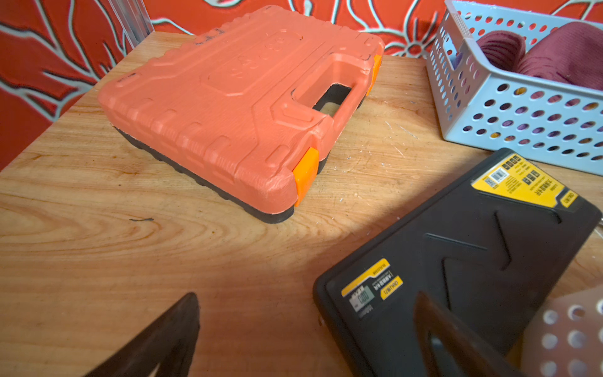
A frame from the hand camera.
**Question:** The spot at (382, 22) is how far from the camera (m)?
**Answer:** 0.350 m

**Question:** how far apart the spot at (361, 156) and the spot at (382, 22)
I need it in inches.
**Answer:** 10.3 in

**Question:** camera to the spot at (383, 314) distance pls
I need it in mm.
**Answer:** 125 mm

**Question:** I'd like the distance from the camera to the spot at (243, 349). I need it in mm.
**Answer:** 128 mm

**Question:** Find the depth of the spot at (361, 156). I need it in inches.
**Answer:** 9.0 in

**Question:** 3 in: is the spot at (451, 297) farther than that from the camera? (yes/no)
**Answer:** yes

